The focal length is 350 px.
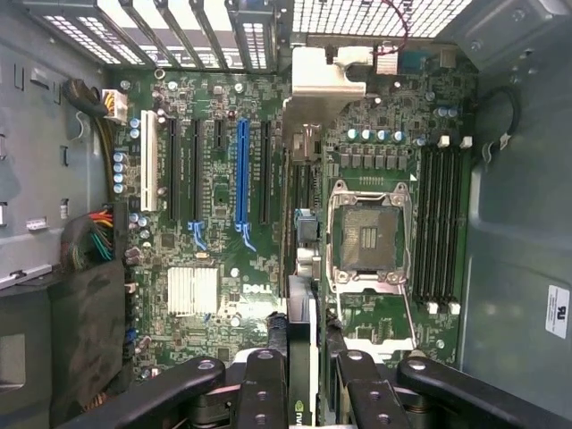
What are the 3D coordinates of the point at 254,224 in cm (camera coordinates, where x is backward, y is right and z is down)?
(-31.9, -2.8, 0.6)

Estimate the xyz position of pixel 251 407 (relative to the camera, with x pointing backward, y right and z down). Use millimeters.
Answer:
(-78, -8, 42)

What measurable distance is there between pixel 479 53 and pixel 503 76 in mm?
38

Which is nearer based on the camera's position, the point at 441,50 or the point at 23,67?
the point at 23,67

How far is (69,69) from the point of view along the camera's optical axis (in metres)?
0.26

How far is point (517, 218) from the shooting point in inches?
10.21

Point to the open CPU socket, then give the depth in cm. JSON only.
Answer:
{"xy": [368, 234], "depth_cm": 32.0}

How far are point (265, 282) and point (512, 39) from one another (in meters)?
0.26

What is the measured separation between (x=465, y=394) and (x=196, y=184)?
0.27 meters

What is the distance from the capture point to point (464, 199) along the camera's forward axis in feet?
1.05

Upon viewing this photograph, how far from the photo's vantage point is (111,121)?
0.988 ft

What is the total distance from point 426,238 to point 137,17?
0.28m

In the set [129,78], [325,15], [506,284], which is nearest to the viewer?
[325,15]

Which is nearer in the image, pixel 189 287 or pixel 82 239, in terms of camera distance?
pixel 82 239

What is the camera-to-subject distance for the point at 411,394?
0.307 feet

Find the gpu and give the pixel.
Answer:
[299, 223]

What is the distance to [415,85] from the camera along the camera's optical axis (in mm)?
312

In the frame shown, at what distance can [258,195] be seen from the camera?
31.7 centimetres

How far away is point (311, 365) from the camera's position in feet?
0.42
